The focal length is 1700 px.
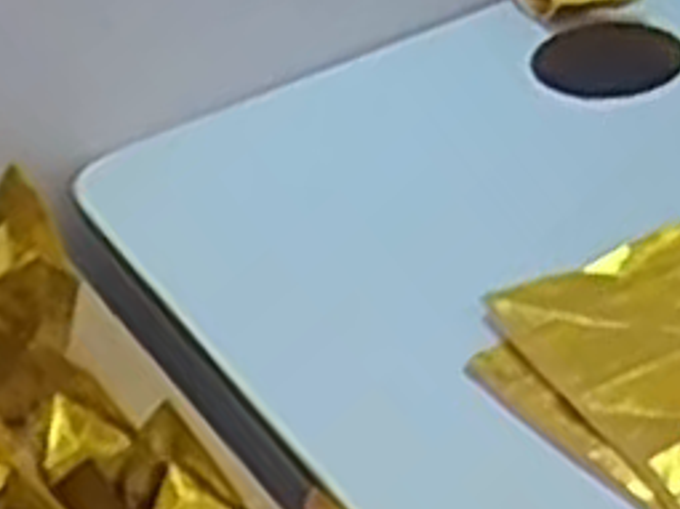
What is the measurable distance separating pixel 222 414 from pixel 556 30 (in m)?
0.239

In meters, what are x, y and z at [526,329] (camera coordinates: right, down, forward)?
(0.057, 0.023, 0.520)

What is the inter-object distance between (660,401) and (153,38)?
0.605 m

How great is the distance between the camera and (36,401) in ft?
1.656

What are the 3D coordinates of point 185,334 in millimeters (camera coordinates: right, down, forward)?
(-48, 26, 553)

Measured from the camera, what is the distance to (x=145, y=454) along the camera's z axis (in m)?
0.470

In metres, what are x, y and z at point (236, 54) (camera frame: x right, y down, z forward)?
(-0.058, -0.115, 1.007)

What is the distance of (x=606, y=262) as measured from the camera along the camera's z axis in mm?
547

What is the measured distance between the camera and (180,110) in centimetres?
104.3

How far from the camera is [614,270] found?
0.543 metres

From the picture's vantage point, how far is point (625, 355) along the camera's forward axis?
503 millimetres

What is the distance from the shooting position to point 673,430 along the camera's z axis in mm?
469

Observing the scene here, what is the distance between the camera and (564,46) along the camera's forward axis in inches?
25.82

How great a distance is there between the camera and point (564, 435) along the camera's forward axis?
1.581 ft
